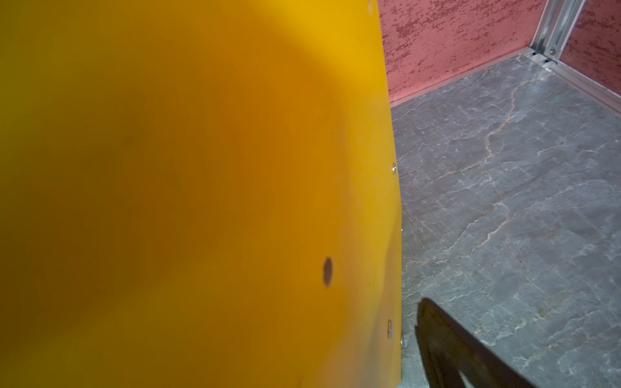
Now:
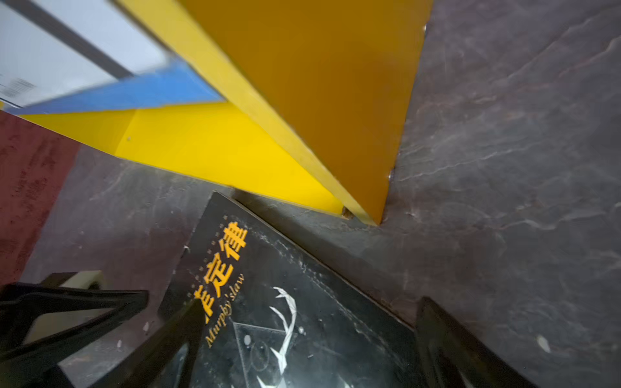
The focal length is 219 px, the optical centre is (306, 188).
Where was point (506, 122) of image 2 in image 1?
[455, 277]
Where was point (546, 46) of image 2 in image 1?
[461, 233]
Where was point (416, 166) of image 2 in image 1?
[415, 305]
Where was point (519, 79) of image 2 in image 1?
[454, 250]
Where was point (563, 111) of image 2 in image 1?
[479, 272]
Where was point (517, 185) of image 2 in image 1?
[471, 317]
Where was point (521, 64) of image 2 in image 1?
[453, 241]
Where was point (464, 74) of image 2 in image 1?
[426, 243]
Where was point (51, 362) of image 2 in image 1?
moved
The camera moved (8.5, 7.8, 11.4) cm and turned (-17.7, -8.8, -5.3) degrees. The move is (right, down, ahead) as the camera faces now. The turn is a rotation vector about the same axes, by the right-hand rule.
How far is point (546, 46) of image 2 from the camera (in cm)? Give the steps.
In image 1: (461, 233)
Lens distortion: small, but non-square pixels can throw off triangulation
Depth by eye ≈ 14.4 cm
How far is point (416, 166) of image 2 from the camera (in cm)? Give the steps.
In image 1: (415, 305)
Lens distortion: small, but non-square pixels can throw off triangulation
Depth by eye ≈ 15.9 cm
